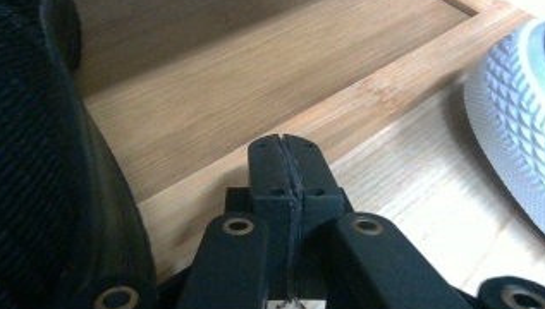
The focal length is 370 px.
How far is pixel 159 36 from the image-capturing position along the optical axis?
0.560 ft

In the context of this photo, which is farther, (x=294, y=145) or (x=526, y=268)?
(x=526, y=268)

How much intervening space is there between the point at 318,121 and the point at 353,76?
3.5cm

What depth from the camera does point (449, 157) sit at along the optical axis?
0.489 ft

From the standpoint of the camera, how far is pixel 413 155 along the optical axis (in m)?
0.148

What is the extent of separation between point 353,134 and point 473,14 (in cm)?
11.0

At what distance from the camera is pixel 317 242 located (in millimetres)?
81

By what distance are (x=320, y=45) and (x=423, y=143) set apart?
0.065 meters

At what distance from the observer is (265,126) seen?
0.478 feet

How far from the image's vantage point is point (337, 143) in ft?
0.466

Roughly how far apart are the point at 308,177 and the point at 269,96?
7.6cm

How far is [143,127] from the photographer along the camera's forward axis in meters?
0.140

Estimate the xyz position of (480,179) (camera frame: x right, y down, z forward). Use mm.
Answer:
(77, 9, 144)

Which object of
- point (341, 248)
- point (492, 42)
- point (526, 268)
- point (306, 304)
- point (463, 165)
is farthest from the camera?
point (492, 42)

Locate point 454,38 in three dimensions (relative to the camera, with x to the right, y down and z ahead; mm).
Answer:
(85, -55, 181)

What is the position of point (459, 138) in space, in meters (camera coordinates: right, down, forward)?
(0.075, -0.007, 0.156)

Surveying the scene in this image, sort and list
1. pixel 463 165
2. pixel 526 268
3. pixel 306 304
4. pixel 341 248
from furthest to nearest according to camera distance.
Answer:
pixel 463 165 → pixel 526 268 → pixel 306 304 → pixel 341 248

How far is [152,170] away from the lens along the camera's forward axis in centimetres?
12.9

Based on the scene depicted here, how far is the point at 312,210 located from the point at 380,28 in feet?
0.458

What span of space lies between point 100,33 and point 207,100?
67mm

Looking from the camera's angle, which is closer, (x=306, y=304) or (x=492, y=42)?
(x=306, y=304)

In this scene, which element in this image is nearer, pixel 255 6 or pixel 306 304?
pixel 306 304

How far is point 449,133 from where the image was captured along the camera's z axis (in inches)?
6.16
